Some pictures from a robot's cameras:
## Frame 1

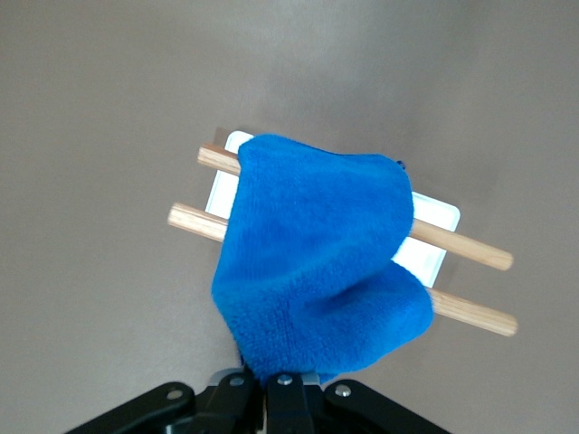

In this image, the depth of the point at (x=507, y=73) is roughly 34 cm.
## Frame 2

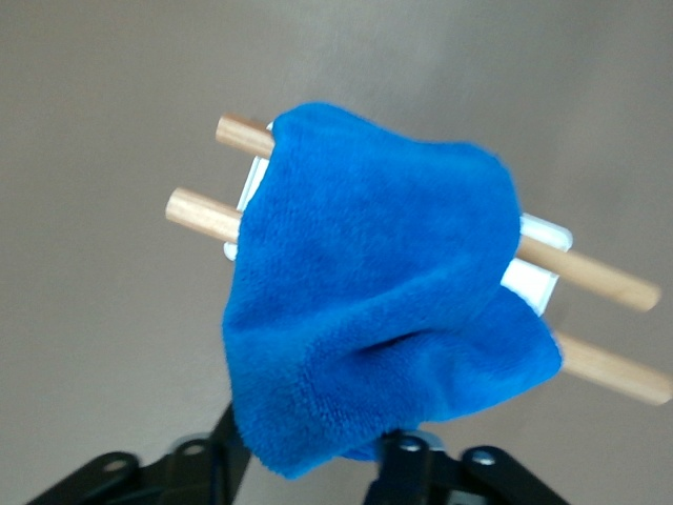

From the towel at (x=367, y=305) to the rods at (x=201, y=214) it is 8 cm.
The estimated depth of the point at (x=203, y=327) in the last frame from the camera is 30 cm.
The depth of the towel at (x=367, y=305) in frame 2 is 13 cm.
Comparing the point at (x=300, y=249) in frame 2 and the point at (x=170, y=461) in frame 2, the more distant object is the point at (x=300, y=249) in frame 2.
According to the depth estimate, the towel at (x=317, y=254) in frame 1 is 17 cm from the camera.
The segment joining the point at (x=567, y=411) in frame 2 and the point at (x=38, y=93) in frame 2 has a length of 46 cm.
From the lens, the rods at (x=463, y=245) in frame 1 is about 25 cm away.
